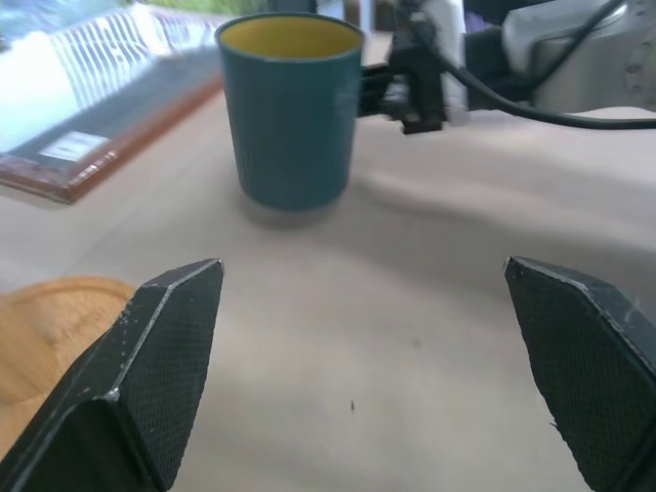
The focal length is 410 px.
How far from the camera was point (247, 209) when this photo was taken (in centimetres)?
30.2

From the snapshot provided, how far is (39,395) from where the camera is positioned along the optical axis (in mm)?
179

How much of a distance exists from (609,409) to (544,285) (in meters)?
0.027

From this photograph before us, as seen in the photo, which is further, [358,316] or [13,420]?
[358,316]

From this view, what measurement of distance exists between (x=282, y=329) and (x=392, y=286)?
70 millimetres

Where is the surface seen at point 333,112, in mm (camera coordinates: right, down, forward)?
(3, -79, 235)

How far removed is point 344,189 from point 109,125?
244mm

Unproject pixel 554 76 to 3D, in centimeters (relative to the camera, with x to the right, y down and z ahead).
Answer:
(13.1, -10.0, 23.2)

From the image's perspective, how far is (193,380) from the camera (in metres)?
0.079

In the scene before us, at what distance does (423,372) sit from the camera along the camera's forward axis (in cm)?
20.0

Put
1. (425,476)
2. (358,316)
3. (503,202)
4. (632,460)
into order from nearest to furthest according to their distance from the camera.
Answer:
(632,460), (425,476), (358,316), (503,202)

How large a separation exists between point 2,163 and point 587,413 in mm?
412

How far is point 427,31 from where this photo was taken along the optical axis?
225 millimetres

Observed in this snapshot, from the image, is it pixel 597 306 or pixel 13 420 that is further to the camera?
pixel 13 420

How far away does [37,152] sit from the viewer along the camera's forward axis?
1.109ft

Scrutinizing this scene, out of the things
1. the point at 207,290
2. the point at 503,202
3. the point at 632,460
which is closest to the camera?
the point at 632,460

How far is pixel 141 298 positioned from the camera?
72 millimetres

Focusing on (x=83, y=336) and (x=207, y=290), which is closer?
(x=207, y=290)

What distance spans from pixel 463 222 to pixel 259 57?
16.9 centimetres

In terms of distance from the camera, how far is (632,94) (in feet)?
0.749

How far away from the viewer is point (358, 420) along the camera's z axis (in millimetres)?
183

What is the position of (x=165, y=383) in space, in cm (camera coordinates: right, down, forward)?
(-2.7, 2.3, 6.8)
